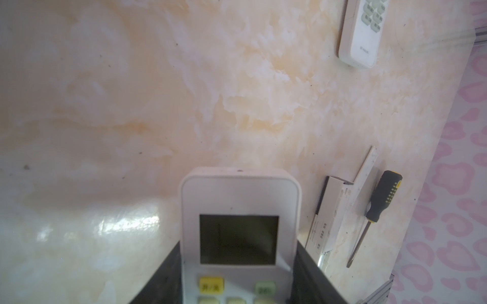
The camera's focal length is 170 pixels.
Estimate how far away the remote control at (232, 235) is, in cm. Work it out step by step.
Real size ≈ 5.1 cm
Edges: (181, 235), (296, 235)
Size in pixels = 296 - 181 = 115 px
Depth = focal length * real size / size in pixels = 170 * 5.1 / 115 = 7.5 cm
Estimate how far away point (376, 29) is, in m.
0.178
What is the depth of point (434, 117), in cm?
42.0
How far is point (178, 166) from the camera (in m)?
0.122
